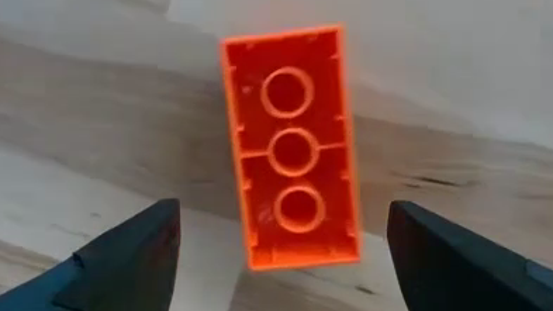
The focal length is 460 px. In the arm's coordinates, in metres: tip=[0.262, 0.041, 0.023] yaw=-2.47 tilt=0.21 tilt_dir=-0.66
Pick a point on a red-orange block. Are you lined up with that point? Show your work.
Red-orange block: at (290, 152)
Going straight down, the gripper lands at: (291, 204)
Gap right in the image ≈ 0.000 m
Gap up in the image ≈ 0.014 m
Image right, in the arm's axes = (cos(yaw), sin(yaw)) = (cos(-2.47), sin(-2.47)) = (-0.783, -0.622)
Image up, in the arm's axes = (-sin(yaw), cos(yaw)) = (0.622, -0.783)
Move = gap right × image right + gap up × image up = 0.000 × (-0.783, -0.622) + 0.014 × (0.622, -0.783) = (0.009, -0.011) m
New position = tip + move = (0.262, 0.041) + (0.009, -0.011) = (0.271, 0.030) m
Length of the move = √(0.009² + (-0.011)²) = 0.014 m
Lined up (within 0.02 m)? 0.014 < 0.02, so yes
